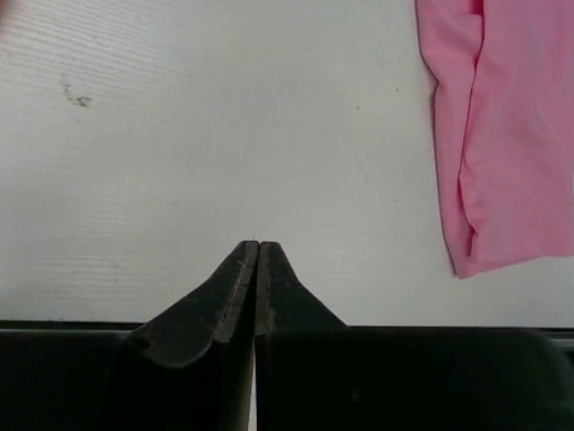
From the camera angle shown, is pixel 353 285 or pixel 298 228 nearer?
pixel 298 228

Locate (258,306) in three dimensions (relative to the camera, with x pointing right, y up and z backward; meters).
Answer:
(-0.005, -0.017, -0.094)

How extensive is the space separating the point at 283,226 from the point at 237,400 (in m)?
0.290

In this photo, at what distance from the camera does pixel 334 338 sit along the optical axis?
34mm

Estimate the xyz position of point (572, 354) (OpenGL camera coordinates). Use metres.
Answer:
(0.299, -0.146, -0.524)

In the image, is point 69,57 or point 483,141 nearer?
point 69,57

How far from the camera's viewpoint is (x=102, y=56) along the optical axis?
290 mm

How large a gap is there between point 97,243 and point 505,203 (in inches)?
13.43

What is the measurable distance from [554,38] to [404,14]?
16.4 centimetres

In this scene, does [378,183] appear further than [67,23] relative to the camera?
Yes

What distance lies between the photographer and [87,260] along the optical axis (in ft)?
1.011

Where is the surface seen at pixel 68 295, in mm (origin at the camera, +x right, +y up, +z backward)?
(-137, -50, -307)

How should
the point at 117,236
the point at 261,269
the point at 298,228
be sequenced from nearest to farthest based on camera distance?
1. the point at 261,269
2. the point at 117,236
3. the point at 298,228

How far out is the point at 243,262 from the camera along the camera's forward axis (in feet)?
0.399

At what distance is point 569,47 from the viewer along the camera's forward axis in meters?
0.447

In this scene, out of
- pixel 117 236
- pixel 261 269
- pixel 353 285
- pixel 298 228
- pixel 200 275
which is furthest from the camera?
pixel 353 285

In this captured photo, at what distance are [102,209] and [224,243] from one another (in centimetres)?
8.5

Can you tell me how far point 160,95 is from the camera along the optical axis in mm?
308

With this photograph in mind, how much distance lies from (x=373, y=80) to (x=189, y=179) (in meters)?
0.159

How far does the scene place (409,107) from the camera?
1.280 feet

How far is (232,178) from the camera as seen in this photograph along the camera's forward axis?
0.339 metres

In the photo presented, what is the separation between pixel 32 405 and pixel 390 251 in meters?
0.391

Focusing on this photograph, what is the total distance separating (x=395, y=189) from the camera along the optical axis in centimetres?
39.9
